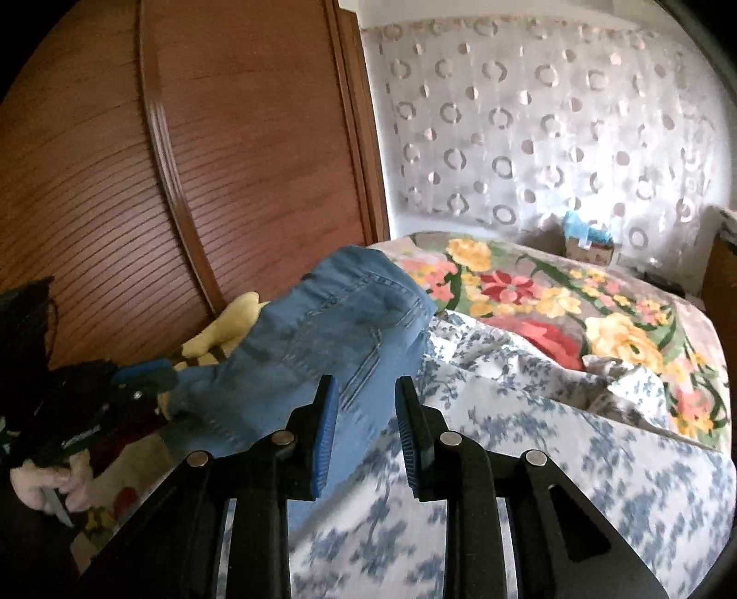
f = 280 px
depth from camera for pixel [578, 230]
1.3m
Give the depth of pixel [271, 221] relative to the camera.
0.8m
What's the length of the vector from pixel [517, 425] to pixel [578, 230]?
1.6m
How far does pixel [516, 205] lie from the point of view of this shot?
1.6m
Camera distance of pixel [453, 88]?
1.3m
